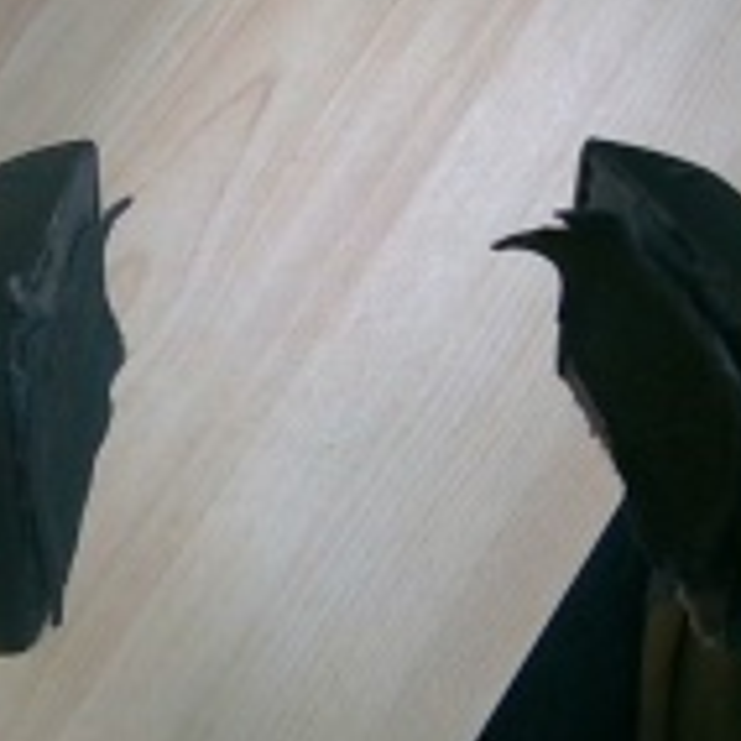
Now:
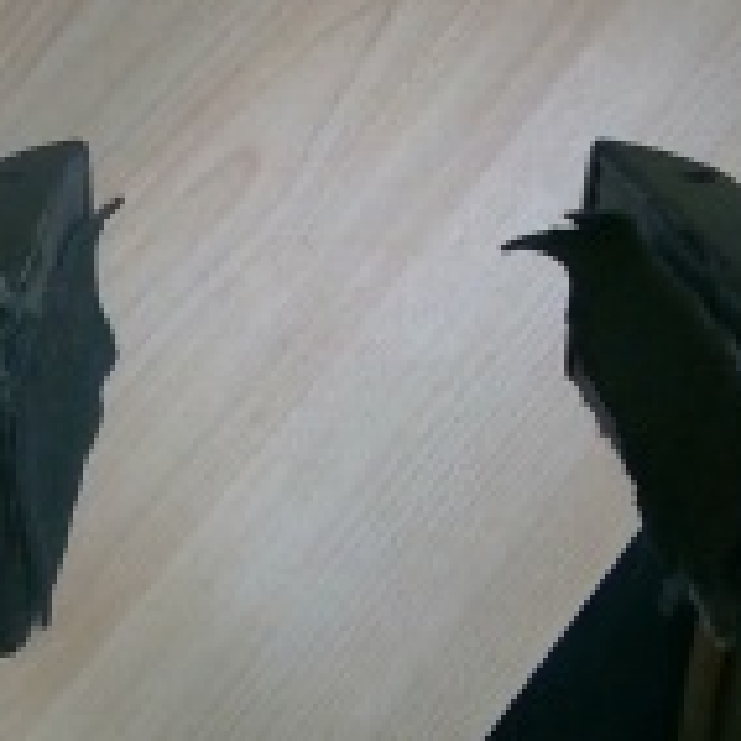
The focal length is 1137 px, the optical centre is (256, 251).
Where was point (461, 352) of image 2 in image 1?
[376, 425]
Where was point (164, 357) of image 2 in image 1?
hidden
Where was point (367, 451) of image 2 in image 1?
[290, 535]
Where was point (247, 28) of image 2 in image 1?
[123, 128]
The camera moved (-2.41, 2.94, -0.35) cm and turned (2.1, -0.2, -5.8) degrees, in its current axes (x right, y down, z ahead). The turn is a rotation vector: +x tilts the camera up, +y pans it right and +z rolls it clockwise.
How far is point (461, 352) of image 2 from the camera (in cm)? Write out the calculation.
Same point in image 1: (376, 425)
Lens distortion: small
With the camera's turn undone = (376, 425) rotated by (-2.1, 0.2, 5.8) degrees = (360, 479)
Shift in y = 479 - 352 = 127 px
Pixels from centre = 479 - 251 = 228 px
Depth = (focal length * move down - pixels from centre * move ahead) / shift = (1137 * 2.94 - 228 * (-0.35)) / 127 = (3342.78 - (-79.8)) / 127 = 3422.58 / 127 = 26.9 cm
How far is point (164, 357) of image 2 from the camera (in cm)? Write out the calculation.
Same point in image 1: hidden, so can't triangulate
Depth ≈ 25.1 cm
